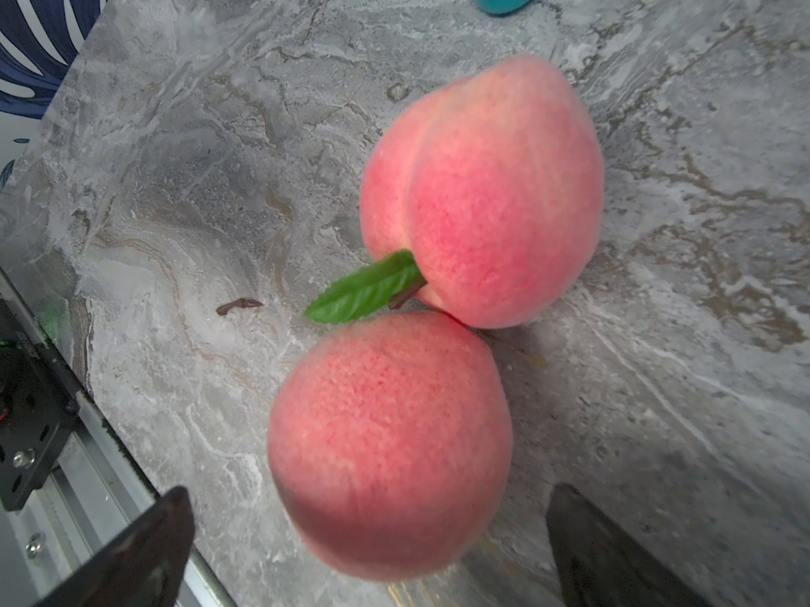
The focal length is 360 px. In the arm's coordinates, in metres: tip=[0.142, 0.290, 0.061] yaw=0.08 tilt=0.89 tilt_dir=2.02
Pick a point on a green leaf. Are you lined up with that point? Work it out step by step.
Green leaf: pixel (370, 286)
Where the gripper would land if lowered straight down: (376, 506)
Gap right in the image ≈ -0.003 m
Gap up in the image ≈ 0.058 m
Image right, in the arm's axes = (cos(yaw), sin(yaw)) = (cos(0.08), sin(0.08)) = (0.997, 0.080)
Image up, in the arm's axes = (-sin(yaw), cos(yaw)) = (-0.080, 0.997)
Move = gap right × image right + gap up × image up = -0.003 × (0.997, 0.080) + 0.058 × (-0.080, 0.997) = (-0.008, 0.058) m
Target = tip + move = (0.142, 0.290) + (-0.008, 0.058) = (0.134, 0.348) m
Length of the move = √((-0.008)² + 0.058²) = 0.059 m
Lined up (within 0.02 m)? 0.059 ≥ 0.02, so no
